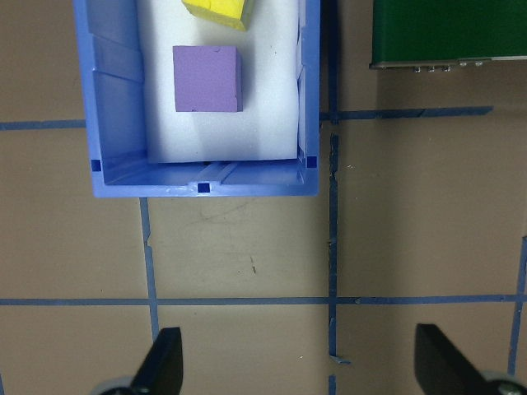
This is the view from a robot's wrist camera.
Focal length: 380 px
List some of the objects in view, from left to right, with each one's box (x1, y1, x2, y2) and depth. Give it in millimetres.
- blue plastic bin: [74, 0, 320, 198]; 352 mm
- purple foam block: [173, 46, 243, 112]; 364 mm
- green box: [371, 0, 527, 68]; 363 mm

